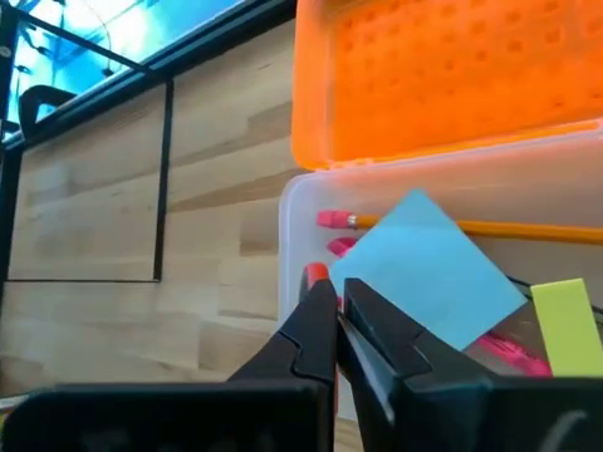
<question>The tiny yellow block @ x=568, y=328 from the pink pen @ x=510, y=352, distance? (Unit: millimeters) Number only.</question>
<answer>32</answer>
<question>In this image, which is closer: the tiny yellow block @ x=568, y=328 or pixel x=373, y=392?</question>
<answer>pixel x=373, y=392</answer>
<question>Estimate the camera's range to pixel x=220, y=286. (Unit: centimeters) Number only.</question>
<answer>32.9</answer>
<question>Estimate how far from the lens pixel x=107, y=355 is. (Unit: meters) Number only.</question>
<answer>0.418</answer>
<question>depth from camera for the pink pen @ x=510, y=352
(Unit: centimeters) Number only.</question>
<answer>19.3</answer>
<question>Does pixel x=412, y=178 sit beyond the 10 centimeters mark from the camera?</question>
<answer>yes</answer>
